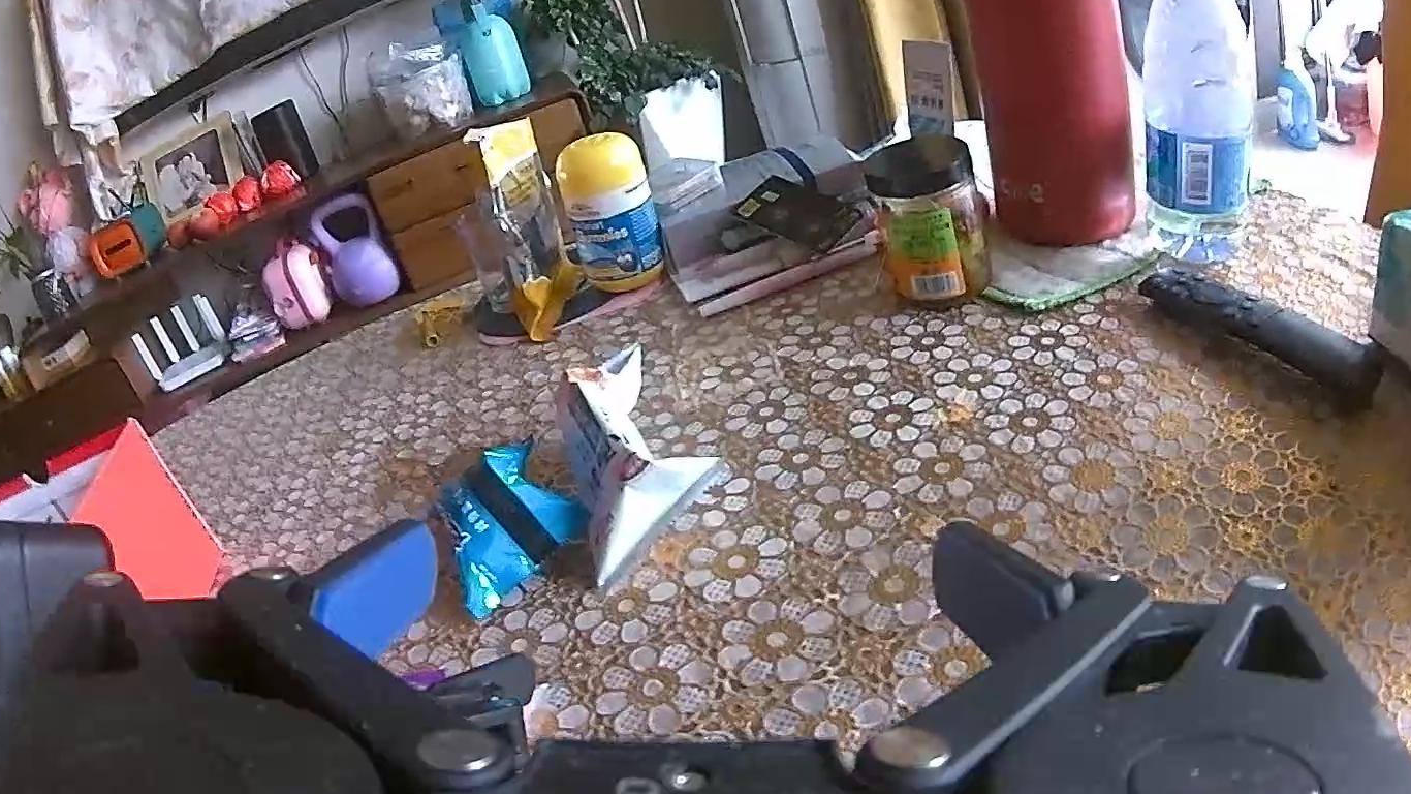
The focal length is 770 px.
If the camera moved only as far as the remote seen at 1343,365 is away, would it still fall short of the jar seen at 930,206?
yes

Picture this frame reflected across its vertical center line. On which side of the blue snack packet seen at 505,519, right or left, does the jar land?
left

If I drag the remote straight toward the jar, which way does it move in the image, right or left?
left

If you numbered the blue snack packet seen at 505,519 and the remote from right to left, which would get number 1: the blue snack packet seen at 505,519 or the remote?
the remote

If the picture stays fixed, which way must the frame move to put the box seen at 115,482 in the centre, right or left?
left

